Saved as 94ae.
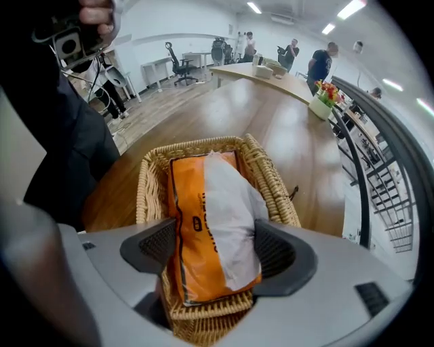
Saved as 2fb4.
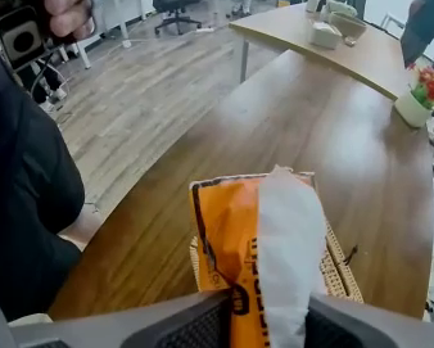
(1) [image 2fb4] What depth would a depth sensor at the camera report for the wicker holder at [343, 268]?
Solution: About 0.25m.
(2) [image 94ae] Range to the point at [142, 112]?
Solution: About 1.62m.
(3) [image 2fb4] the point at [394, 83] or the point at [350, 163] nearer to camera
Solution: The point at [350, 163].
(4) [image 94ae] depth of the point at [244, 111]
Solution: About 0.33m.
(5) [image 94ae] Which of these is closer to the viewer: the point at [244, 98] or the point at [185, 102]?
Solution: The point at [244, 98].
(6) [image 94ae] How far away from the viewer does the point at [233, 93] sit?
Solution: About 0.40m.
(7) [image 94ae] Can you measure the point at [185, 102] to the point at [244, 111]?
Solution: About 1.94m.
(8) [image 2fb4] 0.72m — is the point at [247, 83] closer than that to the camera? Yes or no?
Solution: Yes.
